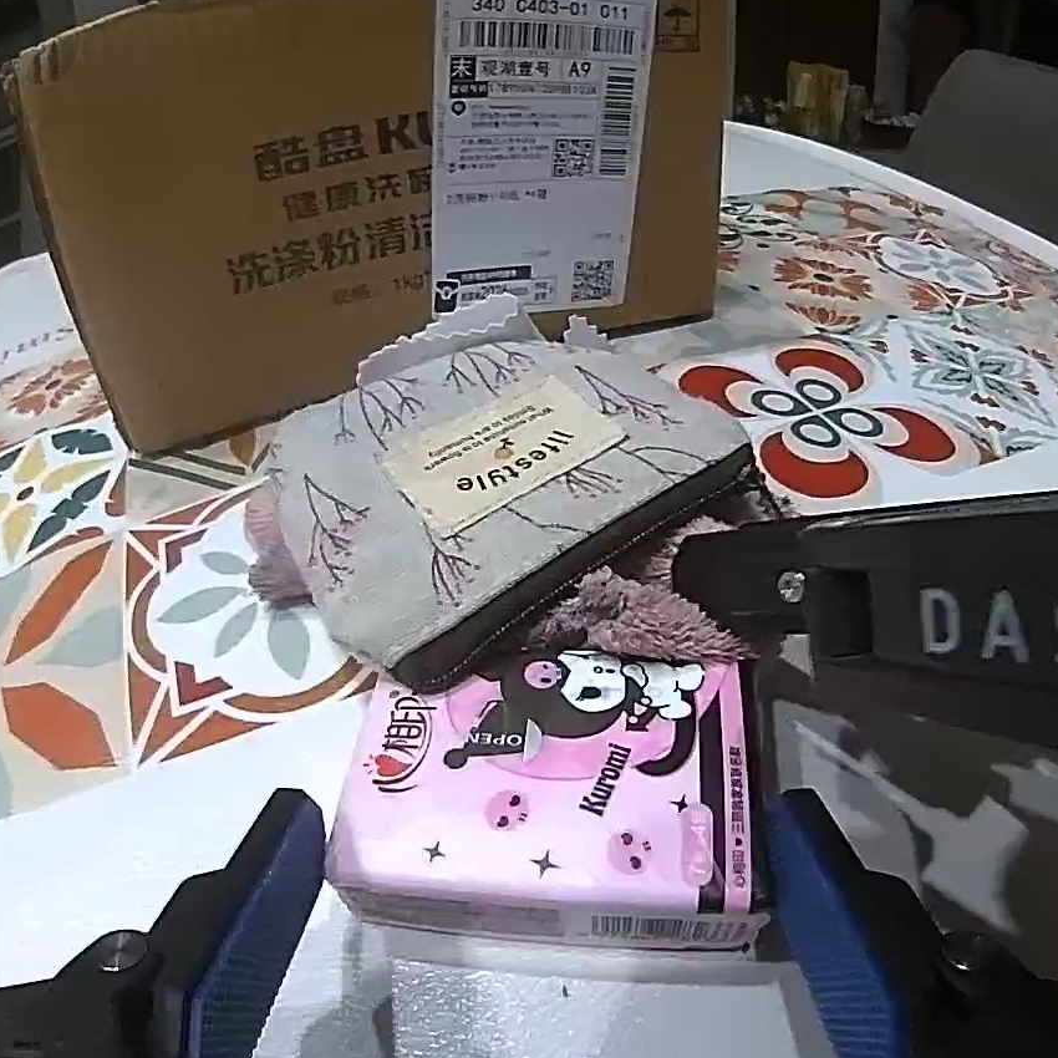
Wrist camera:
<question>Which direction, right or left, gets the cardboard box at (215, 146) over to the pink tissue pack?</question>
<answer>right</answer>
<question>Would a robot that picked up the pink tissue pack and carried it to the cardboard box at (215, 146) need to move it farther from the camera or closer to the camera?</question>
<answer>farther</answer>
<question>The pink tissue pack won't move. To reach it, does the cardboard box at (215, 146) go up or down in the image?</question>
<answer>down</answer>
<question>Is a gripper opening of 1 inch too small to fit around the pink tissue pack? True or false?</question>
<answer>true</answer>
